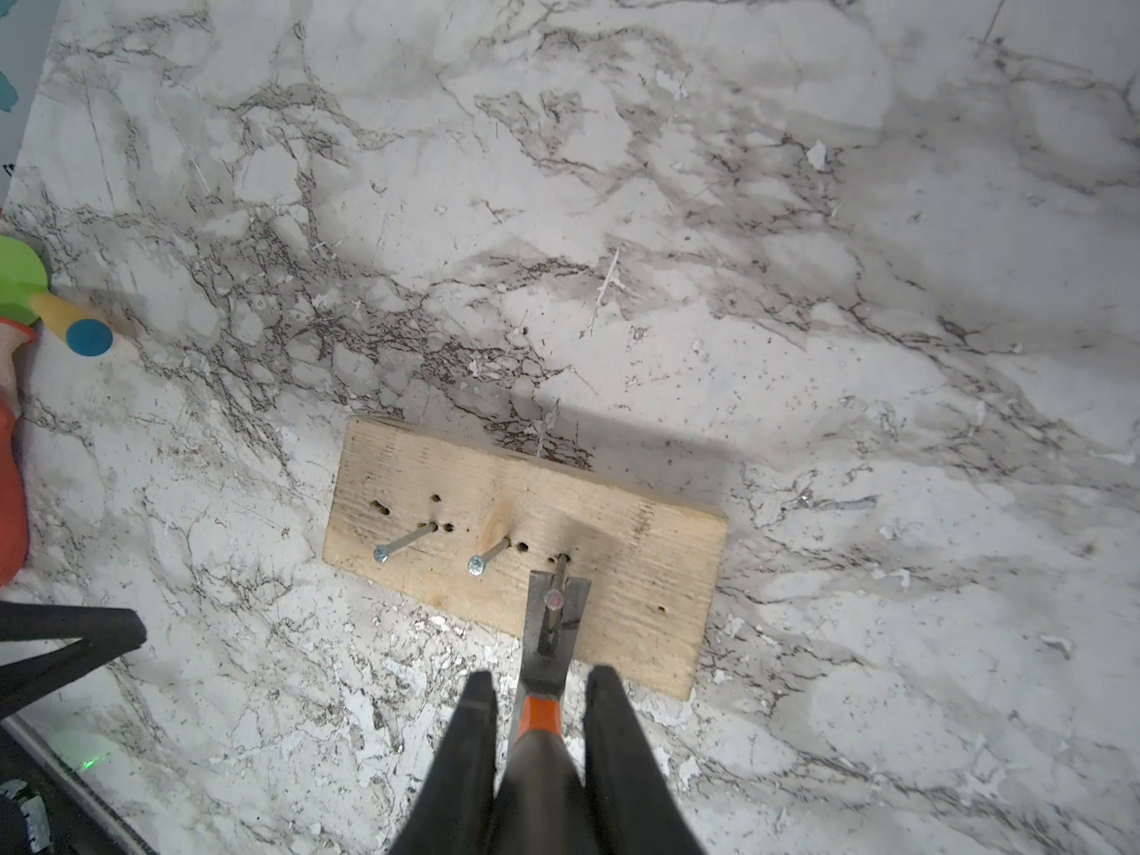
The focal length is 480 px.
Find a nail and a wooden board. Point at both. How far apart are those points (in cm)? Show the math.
Nail: at (385, 550), depth ≈ 20.3 cm
Wooden board: at (641, 541), depth ≈ 21.8 cm
Difference across the image ≈ 11.2 cm
Depth difference = 21.8 - 20.3 = 1.5 cm
Distance = √(difference across the image² + depth difference²) = √(11.2² + 1.5²) = 11.3 cm
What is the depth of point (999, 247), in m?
0.216
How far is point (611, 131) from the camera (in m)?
0.266
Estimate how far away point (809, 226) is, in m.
0.238
